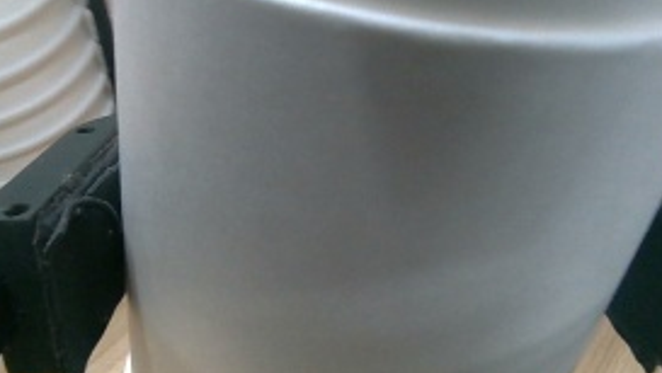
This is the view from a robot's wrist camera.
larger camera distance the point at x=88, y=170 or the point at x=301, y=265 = point at x=88, y=170
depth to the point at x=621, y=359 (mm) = 182
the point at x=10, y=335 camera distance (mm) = 70
